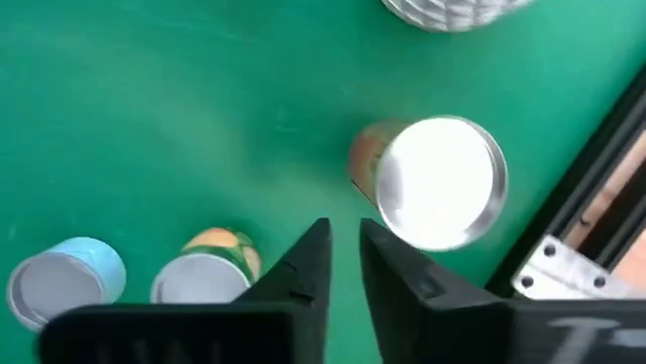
1. The orange-labelled tin at (435,182) is how far from the camera?
[1] 0.169 m [2] 0.111 m [3] 0.258 m [4] 0.393 m
[1] 0.169 m
2. how far between the orange-labelled tin at (435,182) and the point at (204,139)
[1] 0.398 m [2] 0.184 m [3] 0.085 m [4] 0.861 m
[2] 0.184 m
3. Looking at this photo, what's the depth of the point at (196,50)?
[1] 0.254 m [2] 0.169 m [3] 0.382 m [4] 0.112 m
[1] 0.254 m
4. The point at (542,305) closer than the point at (65,18)?
[1] Yes [2] No
[1] Yes
5. Quick check: how far is the point at (542,305) from the point at (558,173)?
[1] 0.288 m [2] 0.454 m [3] 0.715 m
[1] 0.288 m
6. Compute the depth of the point at (558,173) in camera coordinates.
[1] 0.140 m [2] 0.073 m [3] 0.038 m [4] 0.269 m
[4] 0.269 m
7. What's the camera's distance to the point at (307,139)?
[1] 0.265 m [2] 0.186 m [3] 0.131 m
[1] 0.265 m
8. depth of the point at (232,47)
[1] 0.398 m [2] 0.254 m
[2] 0.254 m
